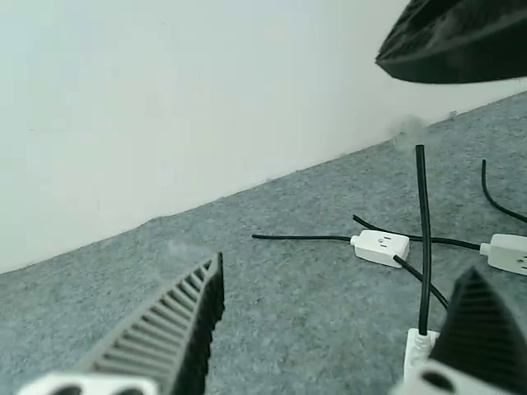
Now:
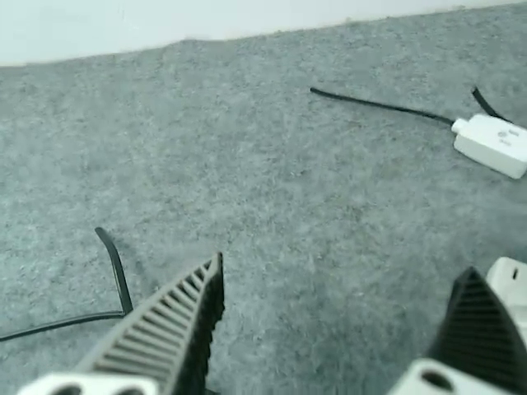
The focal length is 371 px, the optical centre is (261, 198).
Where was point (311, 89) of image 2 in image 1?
[253, 235]
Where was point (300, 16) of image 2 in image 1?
[234, 185]
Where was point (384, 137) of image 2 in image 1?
[309, 260]
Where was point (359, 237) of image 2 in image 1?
[306, 338]
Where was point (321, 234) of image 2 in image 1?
[280, 342]
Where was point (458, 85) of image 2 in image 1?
[351, 210]
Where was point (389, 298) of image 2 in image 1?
[335, 377]
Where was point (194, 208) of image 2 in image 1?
hidden
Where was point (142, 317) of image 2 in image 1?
on the gripper
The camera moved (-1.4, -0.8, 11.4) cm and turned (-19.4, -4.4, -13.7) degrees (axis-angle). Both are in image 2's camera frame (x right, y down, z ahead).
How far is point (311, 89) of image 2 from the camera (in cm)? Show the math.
Same point in image 1: (253, 235)
Lens distortion: small
With the camera's turn undone = (253, 235) rotated by (19.4, 4.4, 13.7) degrees = (288, 109)
Shift in x = 288 - 311 = -23 px
Pixels from centre = 288 - 261 = 27 px
Depth = (focal length × move right - pixels from centre × move ahead) / shift = (371 × (-1.4) - 27 × 11.4) / (-23) = (-519.4 - 307.8) / (-23) = -827.2 / (-23) = 36.0 cm
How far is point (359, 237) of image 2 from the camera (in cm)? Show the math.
Same point in image 1: (306, 338)
Lens distortion: small
With the camera's turn undone = (306, 338) rotated by (19.4, 4.4, 13.7) degrees = (313, 217)
Shift in x = 313 - 359 = -46 px
Pixels from centre = 313 - 261 = 52 px
Depth = (focal length × move right - pixels from centre × move ahead) / shift = (371 × (-1.4) - 52 × 11.4) / (-46) = (-519.4 - 592.8) / (-46) = -1112.2 / (-46) = 24.2 cm
